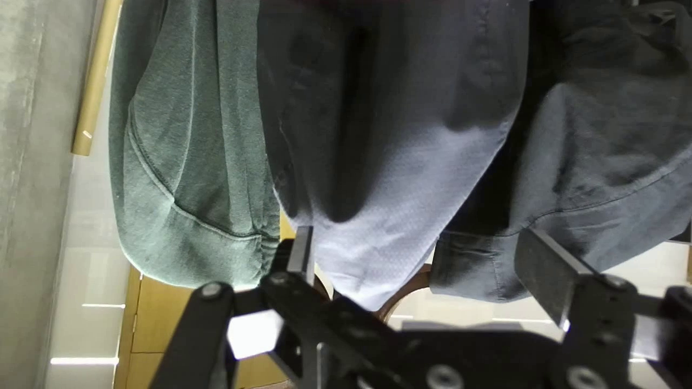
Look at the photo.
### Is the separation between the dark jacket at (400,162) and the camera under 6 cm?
No.

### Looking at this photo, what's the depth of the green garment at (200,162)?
29.8 cm.

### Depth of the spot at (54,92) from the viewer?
181.0 cm.

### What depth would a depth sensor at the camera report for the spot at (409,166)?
14.4 cm.

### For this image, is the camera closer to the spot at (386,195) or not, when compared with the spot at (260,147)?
Yes.

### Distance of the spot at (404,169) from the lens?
14.4 cm.

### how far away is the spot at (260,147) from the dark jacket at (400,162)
19.8 cm.

